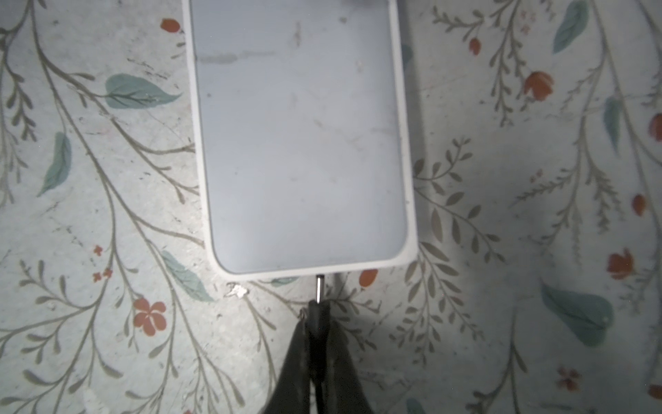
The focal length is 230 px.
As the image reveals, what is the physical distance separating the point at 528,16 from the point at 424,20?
0.043m

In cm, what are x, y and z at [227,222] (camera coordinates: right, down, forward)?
(-3.2, 0.7, 8.1)

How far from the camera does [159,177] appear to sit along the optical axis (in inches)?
3.89

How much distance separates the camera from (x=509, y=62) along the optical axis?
96mm

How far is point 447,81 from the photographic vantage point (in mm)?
96

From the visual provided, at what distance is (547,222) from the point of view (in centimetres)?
9.7

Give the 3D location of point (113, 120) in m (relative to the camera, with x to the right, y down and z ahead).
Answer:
(-0.087, -0.032, 0.099)

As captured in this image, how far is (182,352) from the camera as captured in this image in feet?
0.325

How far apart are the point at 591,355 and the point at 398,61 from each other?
0.136 metres

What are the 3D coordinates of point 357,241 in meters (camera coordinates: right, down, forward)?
(0.013, 0.012, 0.077)

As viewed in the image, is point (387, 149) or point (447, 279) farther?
point (447, 279)

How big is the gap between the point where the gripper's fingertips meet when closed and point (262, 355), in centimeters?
2.5

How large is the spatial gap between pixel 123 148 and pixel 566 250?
0.191 meters

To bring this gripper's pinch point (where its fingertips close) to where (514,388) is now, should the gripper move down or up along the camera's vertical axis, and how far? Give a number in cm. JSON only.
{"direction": "down", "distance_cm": 2.3}

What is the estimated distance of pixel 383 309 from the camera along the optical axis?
98 millimetres

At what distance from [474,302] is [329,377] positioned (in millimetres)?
69

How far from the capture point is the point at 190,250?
0.324 feet

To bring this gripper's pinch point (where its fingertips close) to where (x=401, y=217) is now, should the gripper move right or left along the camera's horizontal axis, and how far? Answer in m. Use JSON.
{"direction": "right", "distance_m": 0.028}

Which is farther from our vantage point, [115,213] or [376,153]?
[115,213]

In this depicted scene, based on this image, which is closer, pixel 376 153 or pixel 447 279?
pixel 376 153

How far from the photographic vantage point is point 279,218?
80 mm

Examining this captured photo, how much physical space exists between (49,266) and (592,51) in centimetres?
24.3

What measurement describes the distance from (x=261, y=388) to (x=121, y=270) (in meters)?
0.076

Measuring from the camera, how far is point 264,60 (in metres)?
0.079

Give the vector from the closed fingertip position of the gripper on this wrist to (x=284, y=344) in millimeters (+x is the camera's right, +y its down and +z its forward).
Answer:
(-13, 6, 4)
